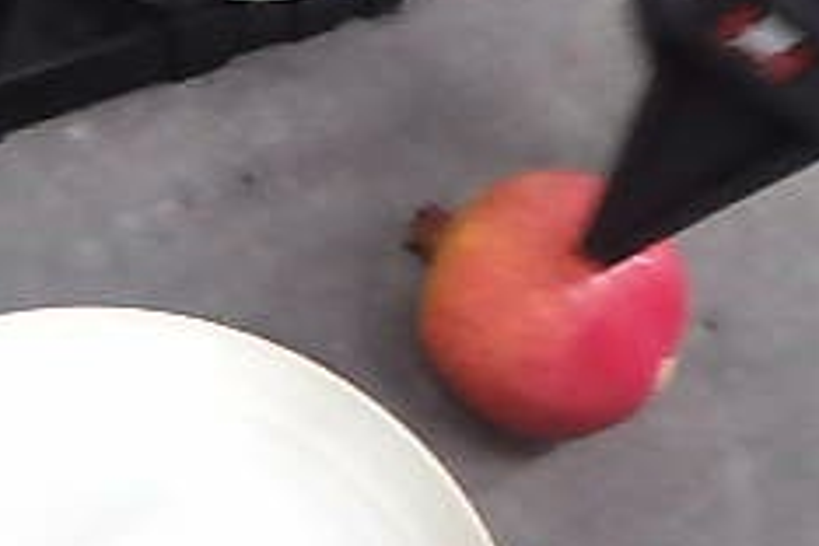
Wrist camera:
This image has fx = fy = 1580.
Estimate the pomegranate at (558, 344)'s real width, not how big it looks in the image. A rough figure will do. 8cm
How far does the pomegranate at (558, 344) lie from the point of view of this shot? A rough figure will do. 45cm
